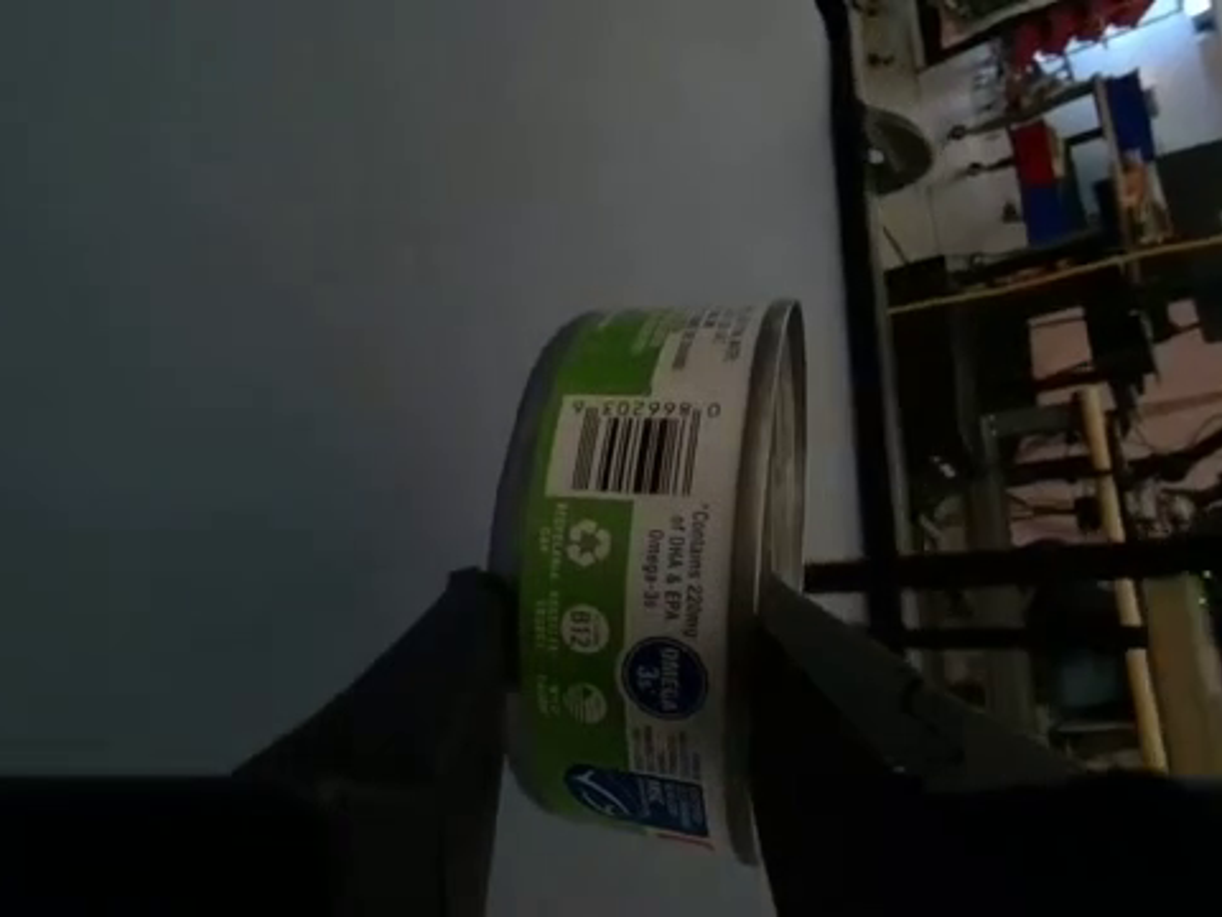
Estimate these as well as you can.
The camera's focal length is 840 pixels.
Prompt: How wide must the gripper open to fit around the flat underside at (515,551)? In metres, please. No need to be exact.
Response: 0.03 m

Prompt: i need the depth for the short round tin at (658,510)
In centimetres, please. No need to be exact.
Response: 10 cm

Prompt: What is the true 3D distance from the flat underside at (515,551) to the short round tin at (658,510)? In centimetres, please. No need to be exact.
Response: 2 cm

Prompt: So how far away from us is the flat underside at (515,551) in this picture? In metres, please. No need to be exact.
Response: 0.10 m

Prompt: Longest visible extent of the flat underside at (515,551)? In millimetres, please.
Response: 69 mm

